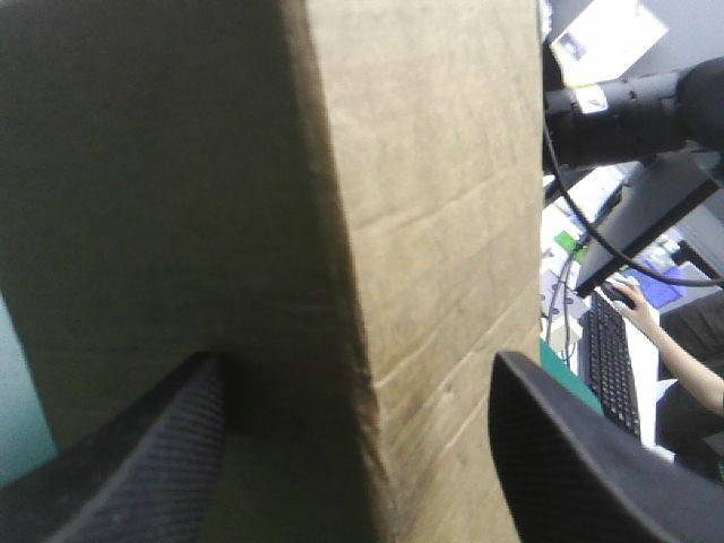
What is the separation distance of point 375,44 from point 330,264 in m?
0.043

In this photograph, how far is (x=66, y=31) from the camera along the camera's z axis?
0.112 m

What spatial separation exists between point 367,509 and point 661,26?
1890 mm

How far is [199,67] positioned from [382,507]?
91mm

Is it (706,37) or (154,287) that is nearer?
(154,287)

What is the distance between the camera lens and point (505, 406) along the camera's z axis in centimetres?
10.9

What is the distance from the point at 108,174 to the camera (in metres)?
0.118

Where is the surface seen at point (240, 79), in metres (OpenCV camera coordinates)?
(-0.020, -0.028, 0.096)

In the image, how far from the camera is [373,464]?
0.110 metres

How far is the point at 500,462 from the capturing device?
0.112 meters

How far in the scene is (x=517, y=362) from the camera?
10.9 cm

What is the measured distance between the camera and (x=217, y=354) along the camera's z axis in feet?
0.379

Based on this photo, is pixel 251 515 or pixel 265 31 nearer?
pixel 265 31

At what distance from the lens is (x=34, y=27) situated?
0.116 m

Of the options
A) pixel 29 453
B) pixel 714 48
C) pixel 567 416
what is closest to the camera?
pixel 567 416

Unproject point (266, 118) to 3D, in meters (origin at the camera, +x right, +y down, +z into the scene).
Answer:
(-0.015, -0.022, 0.096)

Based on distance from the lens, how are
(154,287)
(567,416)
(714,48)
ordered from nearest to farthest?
(567,416)
(154,287)
(714,48)

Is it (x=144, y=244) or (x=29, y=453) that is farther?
(x=29, y=453)

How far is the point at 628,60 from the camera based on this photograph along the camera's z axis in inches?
66.86

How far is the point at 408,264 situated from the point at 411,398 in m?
0.029

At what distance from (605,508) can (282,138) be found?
2.82 inches

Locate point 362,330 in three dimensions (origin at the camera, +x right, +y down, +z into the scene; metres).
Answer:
(0.001, 0.016, 0.103)

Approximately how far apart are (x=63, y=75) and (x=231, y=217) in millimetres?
48
